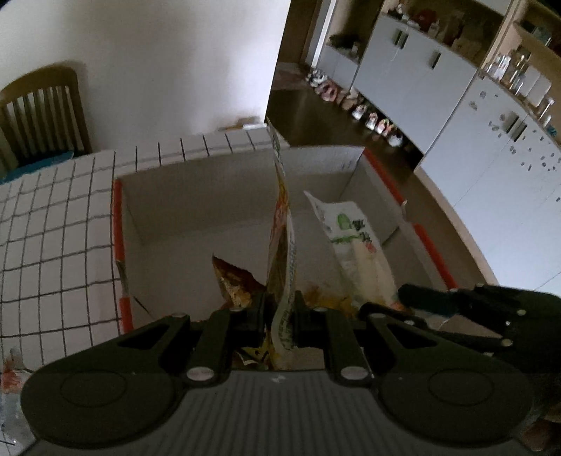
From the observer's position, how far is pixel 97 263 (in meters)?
0.257

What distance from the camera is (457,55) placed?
107.4 centimetres

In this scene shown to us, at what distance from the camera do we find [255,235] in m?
0.320

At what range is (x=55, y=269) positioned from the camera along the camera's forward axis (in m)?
0.237

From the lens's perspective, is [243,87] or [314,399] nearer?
[314,399]

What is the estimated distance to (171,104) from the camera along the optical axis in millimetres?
913

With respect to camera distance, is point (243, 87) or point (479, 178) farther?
point (479, 178)

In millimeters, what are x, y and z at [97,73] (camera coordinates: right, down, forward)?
(-643, -581, 640)

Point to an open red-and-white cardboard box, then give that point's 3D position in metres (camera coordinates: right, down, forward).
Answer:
(119, 224), at (-0.124, -0.009, 0.181)

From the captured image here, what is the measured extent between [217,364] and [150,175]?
20.2 cm

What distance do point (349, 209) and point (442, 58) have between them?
1774 millimetres

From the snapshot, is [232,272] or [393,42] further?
[393,42]

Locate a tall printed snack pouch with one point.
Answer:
[280,224]

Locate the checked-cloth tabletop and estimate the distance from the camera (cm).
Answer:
(52, 224), 26.4 cm

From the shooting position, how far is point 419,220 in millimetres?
1497

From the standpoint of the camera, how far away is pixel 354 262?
22.7 cm

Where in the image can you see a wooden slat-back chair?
(38, 112)

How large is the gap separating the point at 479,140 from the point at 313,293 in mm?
1626

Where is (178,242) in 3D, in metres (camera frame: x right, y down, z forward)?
(-0.114, 0.007, 0.293)

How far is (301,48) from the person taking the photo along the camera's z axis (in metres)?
2.300

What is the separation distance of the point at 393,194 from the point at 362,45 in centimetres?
235.1
